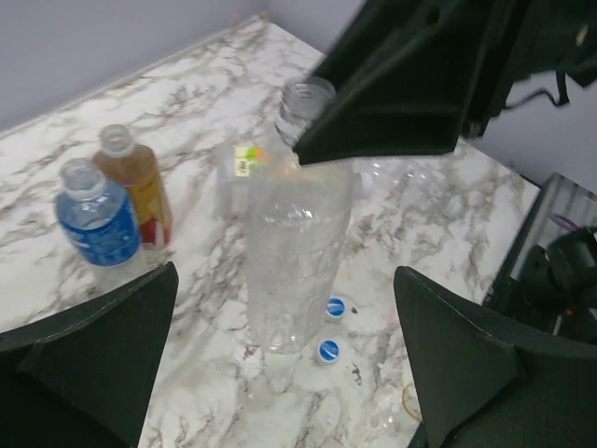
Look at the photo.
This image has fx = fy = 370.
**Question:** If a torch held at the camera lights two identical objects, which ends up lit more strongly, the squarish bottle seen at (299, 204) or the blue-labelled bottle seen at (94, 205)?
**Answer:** the squarish bottle

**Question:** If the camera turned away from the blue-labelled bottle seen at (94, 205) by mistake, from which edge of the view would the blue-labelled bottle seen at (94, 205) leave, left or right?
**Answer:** left

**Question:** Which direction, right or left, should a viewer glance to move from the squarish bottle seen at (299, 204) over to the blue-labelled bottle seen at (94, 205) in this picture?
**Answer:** left

